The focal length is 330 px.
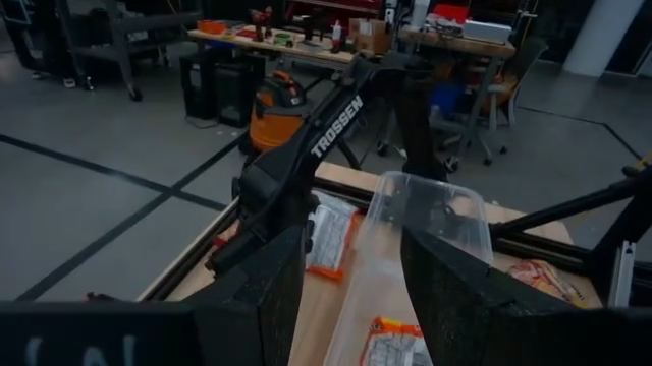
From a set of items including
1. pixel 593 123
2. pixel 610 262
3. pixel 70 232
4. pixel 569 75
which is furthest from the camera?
pixel 569 75

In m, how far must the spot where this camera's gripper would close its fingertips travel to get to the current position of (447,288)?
0.039

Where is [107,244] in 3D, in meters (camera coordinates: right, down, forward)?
(-1.171, 0.312, 1.734)

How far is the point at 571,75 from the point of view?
5700 millimetres

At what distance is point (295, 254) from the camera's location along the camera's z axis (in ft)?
0.283

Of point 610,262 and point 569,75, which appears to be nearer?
point 610,262

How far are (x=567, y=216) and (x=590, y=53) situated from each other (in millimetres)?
6312

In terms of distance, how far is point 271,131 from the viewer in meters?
2.416

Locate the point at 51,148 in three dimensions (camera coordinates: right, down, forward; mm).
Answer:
(-2057, -275, 2424)

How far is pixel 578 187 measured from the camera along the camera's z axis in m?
2.781

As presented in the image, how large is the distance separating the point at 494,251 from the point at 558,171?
290.4cm

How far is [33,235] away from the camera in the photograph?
172.9 cm

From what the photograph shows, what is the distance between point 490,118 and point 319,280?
275.1 cm

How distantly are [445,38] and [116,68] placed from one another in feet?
11.440

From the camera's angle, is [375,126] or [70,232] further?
[375,126]

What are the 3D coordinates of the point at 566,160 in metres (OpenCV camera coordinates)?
(2.360, -0.255, 3.226)

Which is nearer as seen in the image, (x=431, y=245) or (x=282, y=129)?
(x=431, y=245)

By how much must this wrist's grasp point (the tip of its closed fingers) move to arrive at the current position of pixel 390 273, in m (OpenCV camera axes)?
(0.075, 0.101, 0.337)

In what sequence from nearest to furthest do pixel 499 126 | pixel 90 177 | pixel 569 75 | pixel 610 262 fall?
pixel 610 262, pixel 90 177, pixel 499 126, pixel 569 75

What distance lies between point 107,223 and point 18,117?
1784 mm

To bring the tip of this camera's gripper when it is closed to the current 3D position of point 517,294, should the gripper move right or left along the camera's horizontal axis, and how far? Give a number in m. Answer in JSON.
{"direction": "right", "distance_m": 0.026}

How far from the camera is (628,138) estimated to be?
376.7cm

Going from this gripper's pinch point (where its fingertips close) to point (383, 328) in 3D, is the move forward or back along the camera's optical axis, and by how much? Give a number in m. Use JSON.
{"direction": "forward", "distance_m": 0.312}

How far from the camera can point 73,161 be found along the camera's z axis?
7.669 feet

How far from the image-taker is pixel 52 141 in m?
2.504

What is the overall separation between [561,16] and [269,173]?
6.737m

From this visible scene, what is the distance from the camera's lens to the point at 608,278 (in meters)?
0.629
